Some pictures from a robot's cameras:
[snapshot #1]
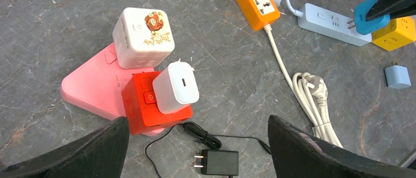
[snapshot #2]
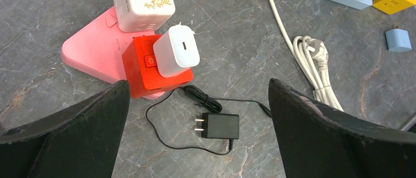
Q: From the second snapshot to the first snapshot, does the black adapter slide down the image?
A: yes
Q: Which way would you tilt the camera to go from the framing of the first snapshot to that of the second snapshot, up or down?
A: down
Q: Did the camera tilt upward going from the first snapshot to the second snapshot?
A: no
